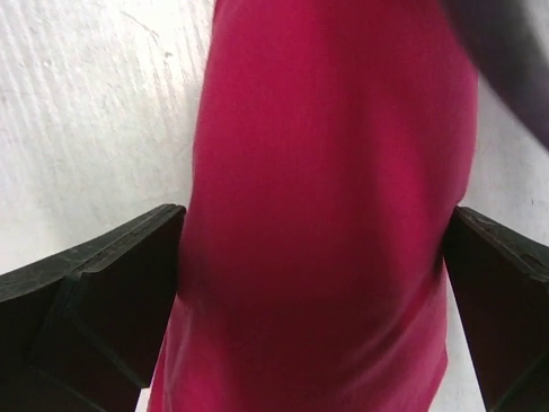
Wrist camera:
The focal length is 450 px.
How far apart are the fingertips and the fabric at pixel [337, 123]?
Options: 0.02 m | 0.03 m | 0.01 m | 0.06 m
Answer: 0.06 m
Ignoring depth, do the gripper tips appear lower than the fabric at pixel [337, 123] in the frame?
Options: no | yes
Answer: yes
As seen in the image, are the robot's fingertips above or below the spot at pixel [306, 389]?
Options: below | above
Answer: above
